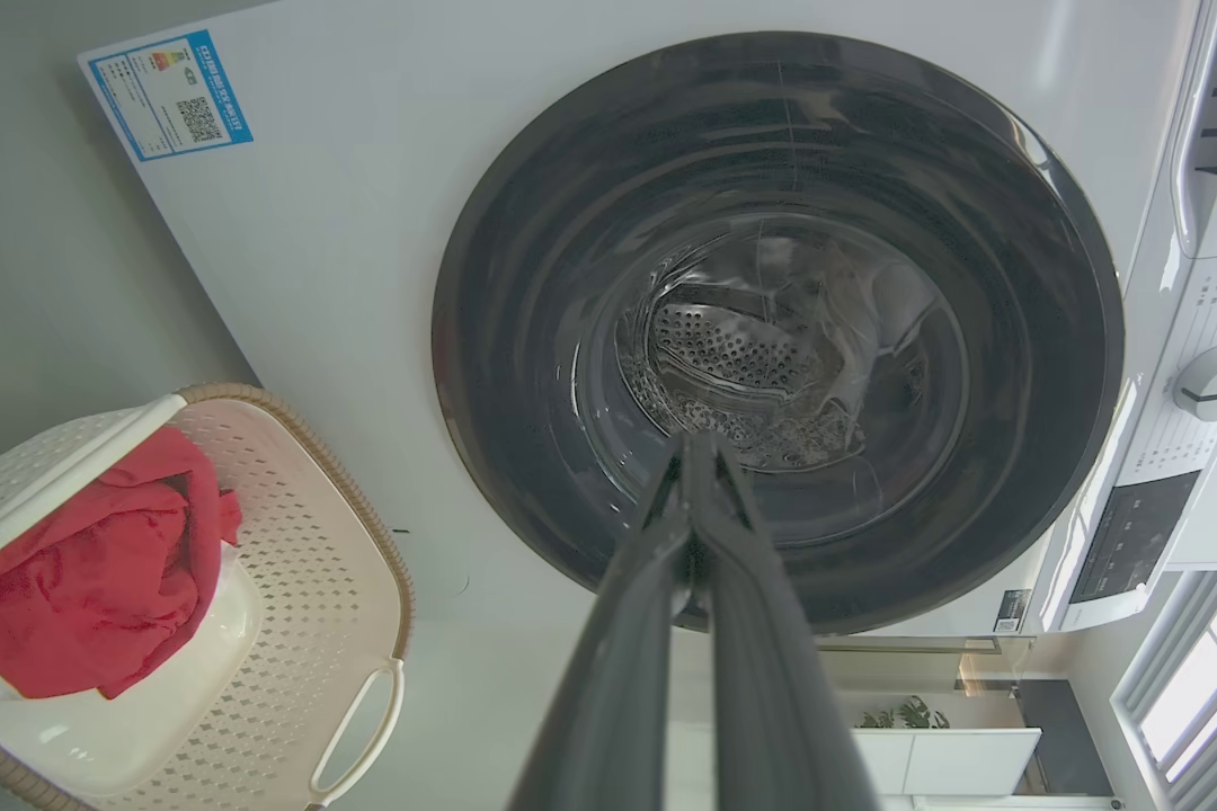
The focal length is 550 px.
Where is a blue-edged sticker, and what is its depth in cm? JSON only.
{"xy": [162, 80], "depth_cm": 34.4}
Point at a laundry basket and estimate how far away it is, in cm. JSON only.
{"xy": [242, 762], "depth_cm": 42.9}
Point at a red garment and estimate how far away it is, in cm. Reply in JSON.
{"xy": [87, 600], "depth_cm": 28.4}
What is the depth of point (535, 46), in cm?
32.2
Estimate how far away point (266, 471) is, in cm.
40.4
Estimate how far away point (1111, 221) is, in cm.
33.3
